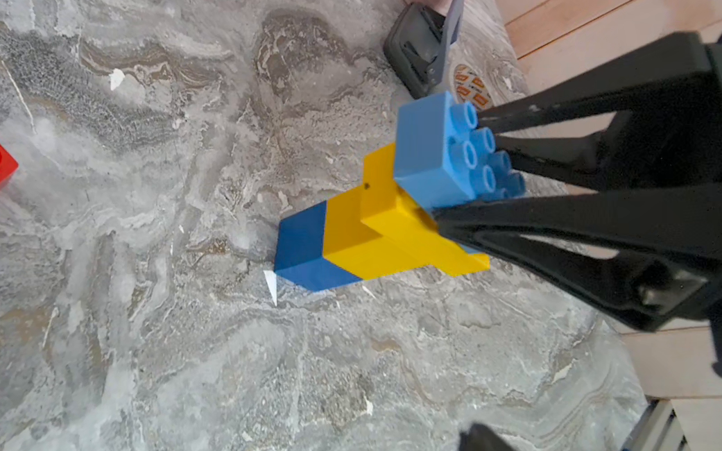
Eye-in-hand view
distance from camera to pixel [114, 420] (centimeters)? 17.3 cm.
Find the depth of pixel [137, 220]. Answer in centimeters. 19.9 cm.
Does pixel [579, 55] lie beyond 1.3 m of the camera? No.
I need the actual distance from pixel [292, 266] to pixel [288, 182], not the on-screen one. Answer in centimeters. 5.9 cm.
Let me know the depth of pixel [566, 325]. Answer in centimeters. 55.0 cm.
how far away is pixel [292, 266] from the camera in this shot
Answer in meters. 0.249 m.
